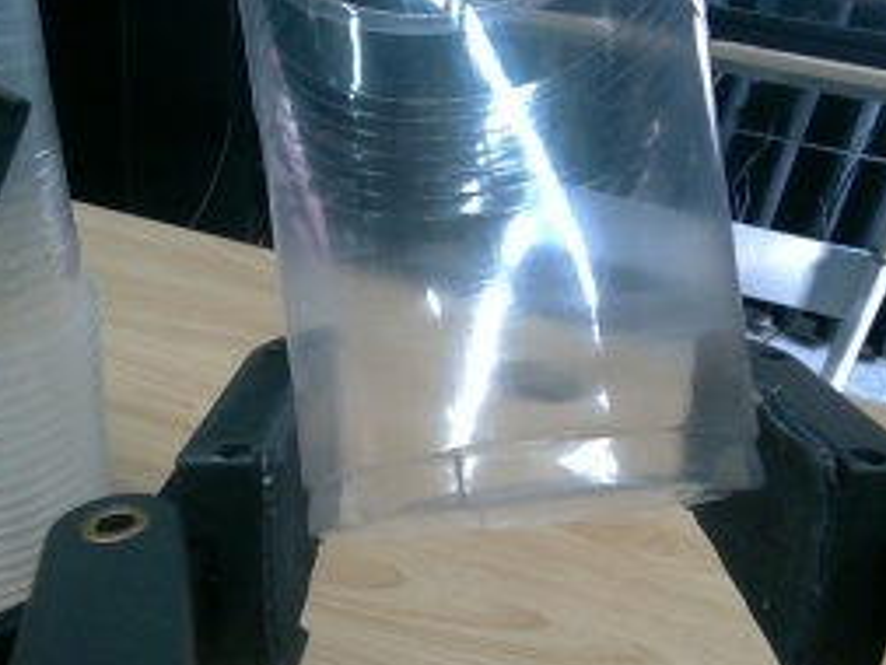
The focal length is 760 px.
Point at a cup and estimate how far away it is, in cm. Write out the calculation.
Position in the image: (509, 236)
Endpoints: (276, 243), (721, 188)
Apparent size = sqrt((721 - 276)**2 + (243 - 188)**2) = 448 px
True size ~ 4.7 cm
Depth = focal length * true size / apparent size = 760 * 4.7 / 448 = 8.0 cm
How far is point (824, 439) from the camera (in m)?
0.076
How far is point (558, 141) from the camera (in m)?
0.073
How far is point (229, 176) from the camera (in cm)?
160.5
